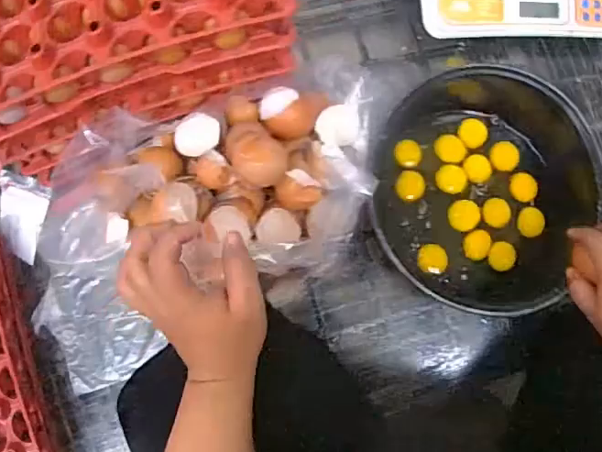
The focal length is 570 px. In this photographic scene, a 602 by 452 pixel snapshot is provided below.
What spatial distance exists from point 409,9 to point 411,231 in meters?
0.290

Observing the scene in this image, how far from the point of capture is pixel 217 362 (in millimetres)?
358

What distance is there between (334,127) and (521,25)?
29.1 cm

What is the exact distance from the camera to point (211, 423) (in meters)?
0.348

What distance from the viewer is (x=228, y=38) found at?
42.8 cm

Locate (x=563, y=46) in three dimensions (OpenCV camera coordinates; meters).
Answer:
(0.331, -0.253, 0.661)

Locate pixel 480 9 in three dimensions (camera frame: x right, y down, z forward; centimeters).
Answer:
(19.7, -26.1, 60.2)

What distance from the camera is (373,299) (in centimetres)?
61.0

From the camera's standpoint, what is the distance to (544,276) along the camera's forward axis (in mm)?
605

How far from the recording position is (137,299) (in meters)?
0.362

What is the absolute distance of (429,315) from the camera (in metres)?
0.607

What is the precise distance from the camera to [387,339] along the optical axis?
60.2 cm

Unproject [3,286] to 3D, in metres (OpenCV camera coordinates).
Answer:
(-0.335, 0.051, 0.570)

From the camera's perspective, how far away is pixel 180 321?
353 mm
